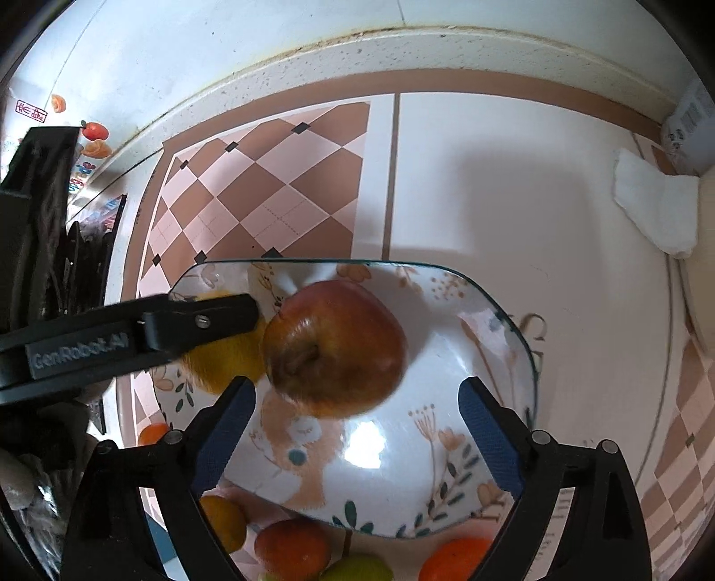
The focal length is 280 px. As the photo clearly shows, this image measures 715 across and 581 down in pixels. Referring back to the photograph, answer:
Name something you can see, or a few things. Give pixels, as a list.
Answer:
- green fruit (357,570)

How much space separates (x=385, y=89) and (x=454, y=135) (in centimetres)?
8.0

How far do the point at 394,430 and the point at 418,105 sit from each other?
0.754 feet

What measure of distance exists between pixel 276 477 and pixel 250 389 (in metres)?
0.094

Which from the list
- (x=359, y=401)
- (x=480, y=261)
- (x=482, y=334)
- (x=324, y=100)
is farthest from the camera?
(x=324, y=100)

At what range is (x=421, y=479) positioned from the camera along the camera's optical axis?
5.29 inches

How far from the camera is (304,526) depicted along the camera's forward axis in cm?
14.4

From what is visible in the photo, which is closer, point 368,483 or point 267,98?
point 368,483

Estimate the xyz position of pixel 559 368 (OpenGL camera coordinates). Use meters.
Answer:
(0.120, -0.038, -0.127)

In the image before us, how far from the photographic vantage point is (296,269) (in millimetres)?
154

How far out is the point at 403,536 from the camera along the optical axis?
0.374 ft

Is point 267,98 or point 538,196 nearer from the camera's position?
point 538,196

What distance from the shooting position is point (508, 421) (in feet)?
0.249

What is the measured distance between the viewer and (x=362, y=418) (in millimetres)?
152

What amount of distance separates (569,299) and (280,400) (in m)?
0.194

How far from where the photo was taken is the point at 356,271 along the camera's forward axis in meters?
0.143

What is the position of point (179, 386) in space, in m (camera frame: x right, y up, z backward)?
(-0.150, -0.071, -0.193)

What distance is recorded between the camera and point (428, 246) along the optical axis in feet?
0.522
